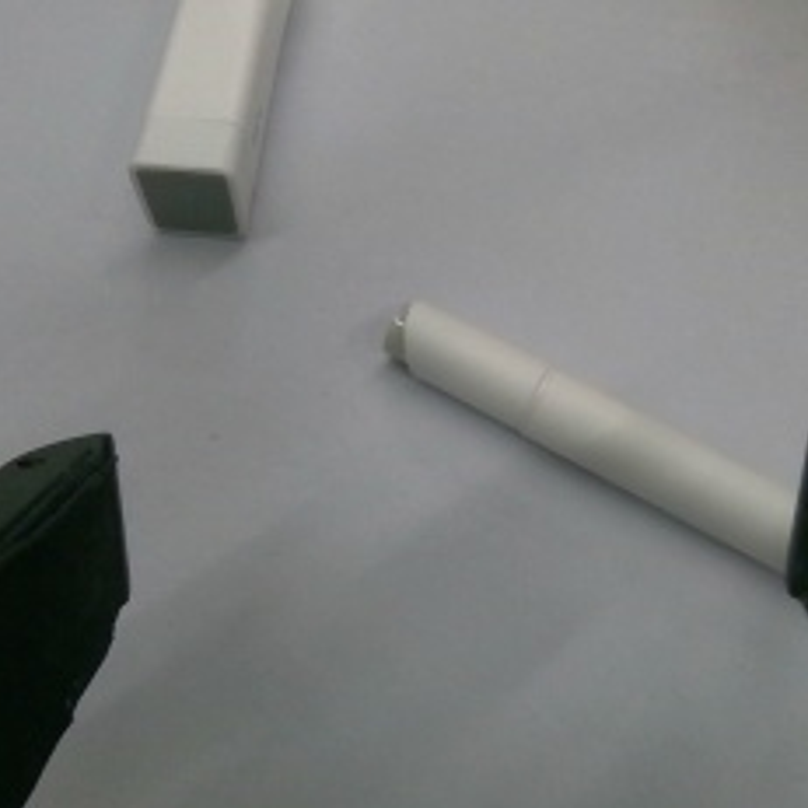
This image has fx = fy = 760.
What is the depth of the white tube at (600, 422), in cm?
13.0
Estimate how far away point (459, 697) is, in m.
0.117
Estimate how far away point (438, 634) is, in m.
0.121
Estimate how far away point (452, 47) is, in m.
0.181
